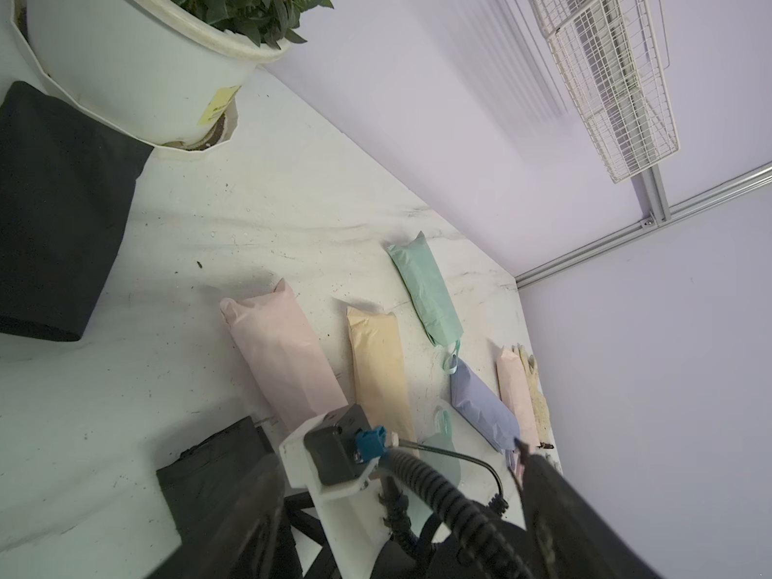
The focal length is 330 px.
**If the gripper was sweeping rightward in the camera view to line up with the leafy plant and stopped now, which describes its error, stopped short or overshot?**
Overshot

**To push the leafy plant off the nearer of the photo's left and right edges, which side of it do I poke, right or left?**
Right

